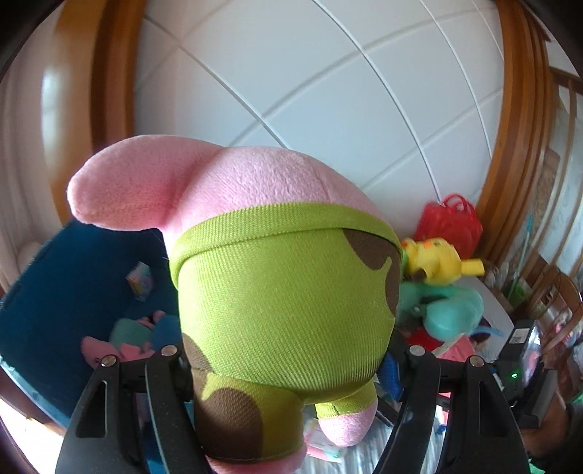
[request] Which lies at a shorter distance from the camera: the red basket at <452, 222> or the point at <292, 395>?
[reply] The point at <292, 395> sits closer.
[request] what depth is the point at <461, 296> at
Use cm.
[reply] Looks like 41.1 cm.
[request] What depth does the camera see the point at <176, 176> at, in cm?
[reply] Around 9.8 cm.
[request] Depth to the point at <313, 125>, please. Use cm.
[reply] That's 65.2 cm.
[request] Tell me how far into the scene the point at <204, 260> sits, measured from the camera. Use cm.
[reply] The point at <204, 260> sits about 7.4 cm away.
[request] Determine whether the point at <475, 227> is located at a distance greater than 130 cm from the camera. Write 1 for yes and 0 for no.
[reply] 0
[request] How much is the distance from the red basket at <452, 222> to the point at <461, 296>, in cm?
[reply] Estimated: 45.4 cm.
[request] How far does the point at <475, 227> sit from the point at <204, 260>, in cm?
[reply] It comes to 104.6 cm.
